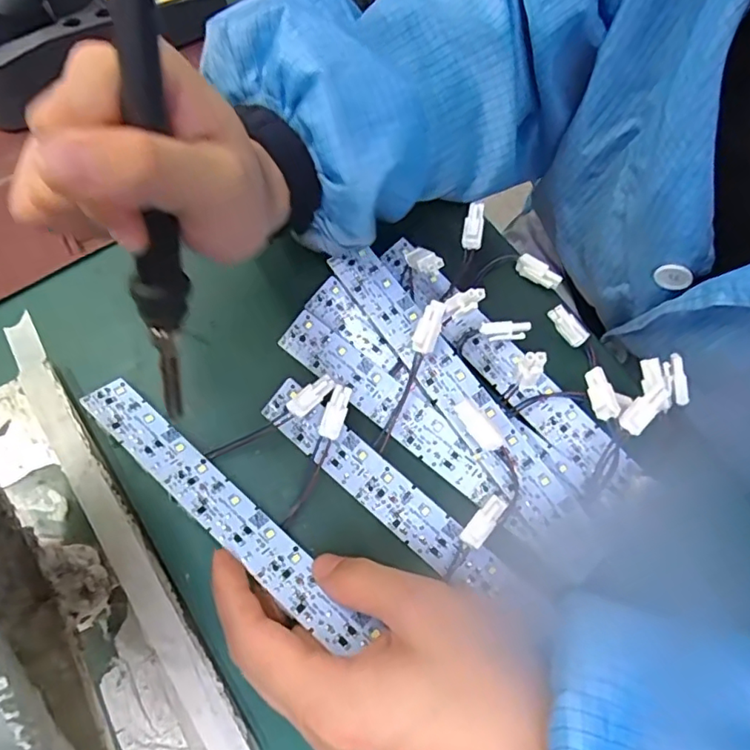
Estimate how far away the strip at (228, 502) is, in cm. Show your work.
Opposite edges: (97, 390), (362, 646)
Physical size ≈ 17.4 cm
Apparent size = √((362 − 97)² + (646 − 390)²) = 368 px
Focal length ≈ 550 px
Distance = focal length × physical size ÷ apparent size = 550 × 17.4 ÷ 368 = 26.0 cm
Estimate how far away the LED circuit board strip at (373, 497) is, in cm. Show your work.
Opposite edges: (273, 395), (496, 590)
Physical size ≈ 14.5 cm
Apparent size = √((496 − 273)² + (590 − 395)²) = 296 px
Distance = focal length × physical size ÷ apparent size = 550 × 14.5 ÷ 296 = 26.9 cm
